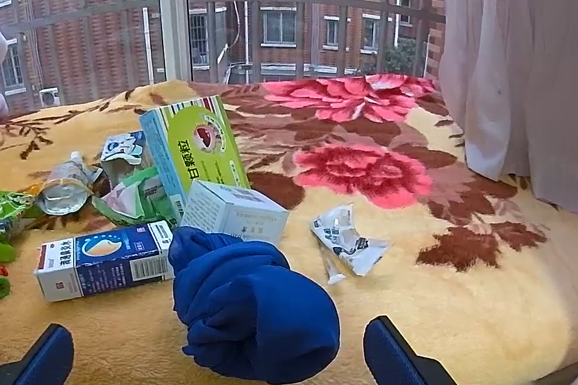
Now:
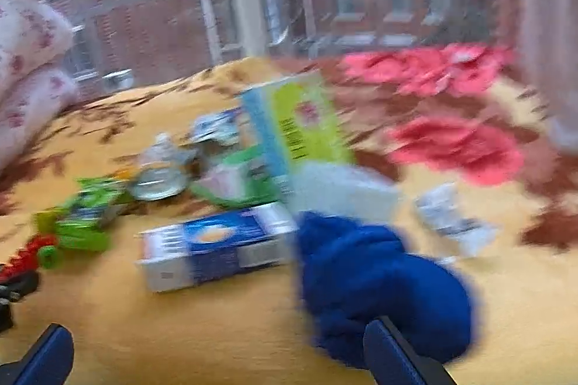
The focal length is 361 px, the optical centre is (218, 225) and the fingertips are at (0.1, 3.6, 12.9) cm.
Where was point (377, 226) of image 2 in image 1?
[255, 243]
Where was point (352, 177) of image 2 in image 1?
[239, 198]
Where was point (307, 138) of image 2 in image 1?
[201, 160]
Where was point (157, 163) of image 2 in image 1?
[65, 180]
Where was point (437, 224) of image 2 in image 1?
[333, 243]
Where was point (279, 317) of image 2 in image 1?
[162, 328]
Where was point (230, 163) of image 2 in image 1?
[130, 181]
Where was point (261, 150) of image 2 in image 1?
[158, 170]
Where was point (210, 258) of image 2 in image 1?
[99, 271]
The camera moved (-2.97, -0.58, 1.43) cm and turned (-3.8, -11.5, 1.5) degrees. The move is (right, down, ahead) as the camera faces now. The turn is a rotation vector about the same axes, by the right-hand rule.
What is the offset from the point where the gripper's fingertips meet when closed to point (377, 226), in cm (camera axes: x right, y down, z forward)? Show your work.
In image 1: (255, 243)
Lens distortion: too large to triangulate
Depth ~ 19.4 cm
Right of the camera ~ 9.2 cm
Down from the camera ~ 0.1 cm
From the fingertips = (right, down, depth) - fingertips = (9.2, 0.1, 19.4) - (0.1, 3.6, 12.9) = (9.1, -3.5, 6.5) cm
If I closed now, would that point be between the fingertips? no
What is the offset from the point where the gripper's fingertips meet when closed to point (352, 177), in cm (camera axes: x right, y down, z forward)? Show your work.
In image 1: (239, 198)
Lens distortion: too large to triangulate
Depth ~ 25.4 cm
Right of the camera ~ 10.0 cm
Down from the camera ~ -3.6 cm
From the fingertips = (right, down, depth) - fingertips = (10.0, -3.6, 25.4) - (0.1, 3.6, 12.9) = (9.9, -7.2, 12.5) cm
If I closed now, would that point be between the fingertips? no
